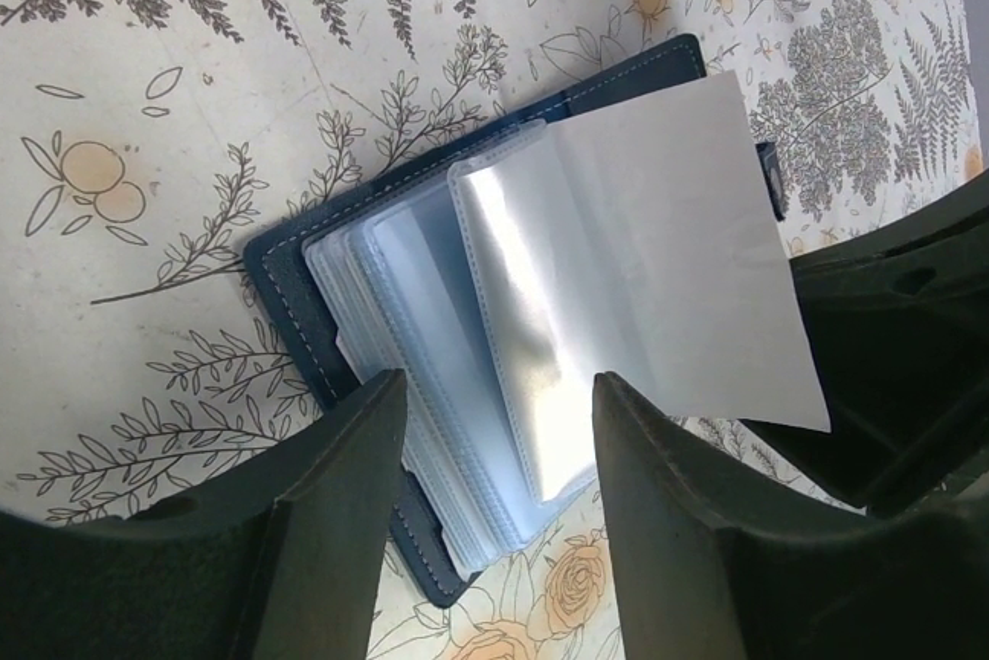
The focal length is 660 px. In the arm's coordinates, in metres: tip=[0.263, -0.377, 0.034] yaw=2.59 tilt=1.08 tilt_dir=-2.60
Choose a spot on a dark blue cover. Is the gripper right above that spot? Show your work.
Dark blue cover: pixel (666, 64)
Going straight down, the gripper lands at: (482, 380)
Offset right in the image: about 0.086 m
Offset up in the image: about 0.100 m
Image right, in the arm's axes = (cos(yaw), sin(yaw)) = (cos(2.59), sin(2.59)) = (-0.852, 0.524)
Image up, in the arm's axes = (-sin(yaw), cos(yaw)) = (-0.524, -0.852)
Move = offset right * image right + offset up * image up = 0.086 * (-0.852, 0.524) + 0.100 * (-0.524, -0.852) = (-0.126, -0.040) m
Target = tip + move = (0.263, -0.377) + (-0.126, -0.040) = (0.137, -0.417) m
Distance to move = sqrt((-0.126)^2 + (-0.040)^2) = 0.132 m
Lined up (within 0.02 m)? 0.132 >= 0.02, so no
